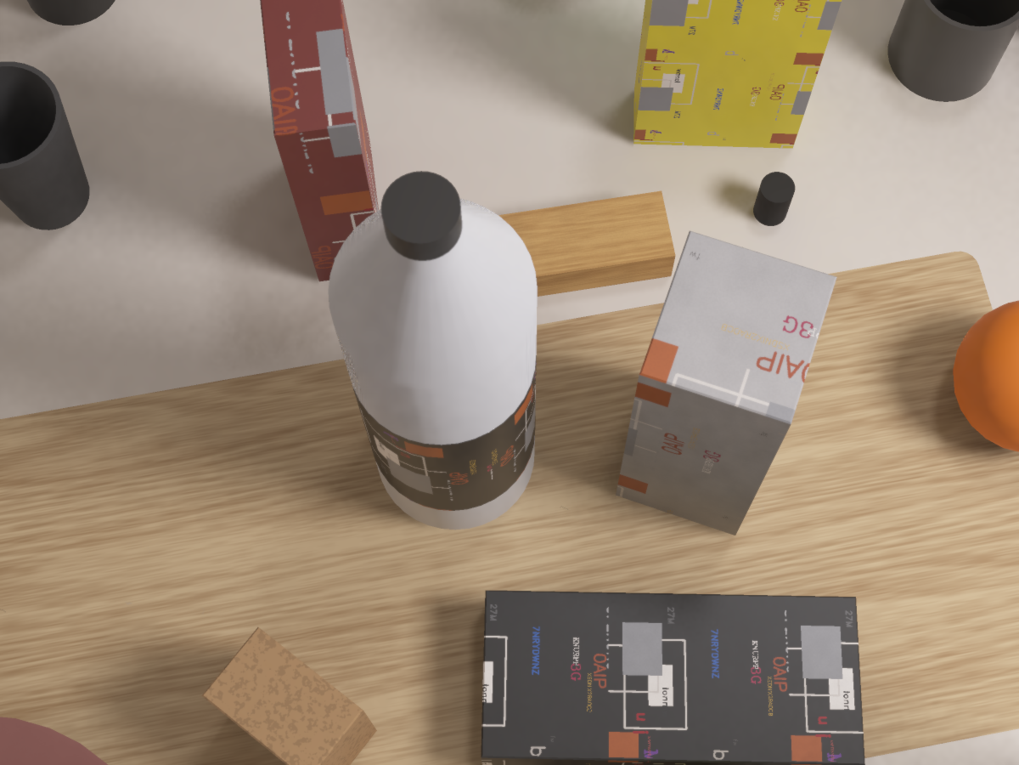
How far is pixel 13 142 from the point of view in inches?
36.19

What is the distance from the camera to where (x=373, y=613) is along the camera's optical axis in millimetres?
857

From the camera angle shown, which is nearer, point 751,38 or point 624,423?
point 751,38

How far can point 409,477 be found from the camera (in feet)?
2.594

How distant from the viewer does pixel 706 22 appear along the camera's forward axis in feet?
2.704

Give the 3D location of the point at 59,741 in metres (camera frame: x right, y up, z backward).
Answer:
(-0.233, -0.185, -0.820)

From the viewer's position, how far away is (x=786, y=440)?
0.887m

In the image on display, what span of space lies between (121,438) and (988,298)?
0.501m

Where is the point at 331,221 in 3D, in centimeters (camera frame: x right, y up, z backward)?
(-9.5, 8.6, -85.1)

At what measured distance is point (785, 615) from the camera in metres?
0.817

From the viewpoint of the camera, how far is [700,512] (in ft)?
2.794

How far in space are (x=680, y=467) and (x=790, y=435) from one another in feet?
0.396

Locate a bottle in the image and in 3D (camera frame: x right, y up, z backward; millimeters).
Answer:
(441, 350), at (-28, 13, -640)

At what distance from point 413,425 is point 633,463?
154 mm

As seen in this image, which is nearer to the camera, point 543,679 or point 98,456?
point 543,679

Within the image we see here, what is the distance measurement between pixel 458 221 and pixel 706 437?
0.202 m

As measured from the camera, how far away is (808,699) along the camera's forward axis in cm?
80.2
